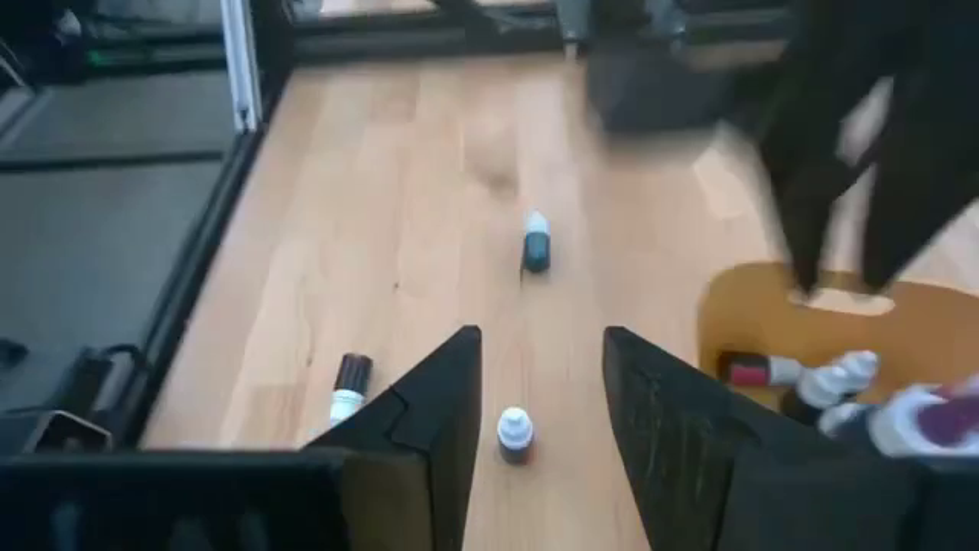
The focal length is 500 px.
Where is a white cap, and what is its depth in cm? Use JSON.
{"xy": [514, 427], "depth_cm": 24.4}
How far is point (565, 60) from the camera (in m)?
0.52
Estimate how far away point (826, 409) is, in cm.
24.5
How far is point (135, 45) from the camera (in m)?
0.55
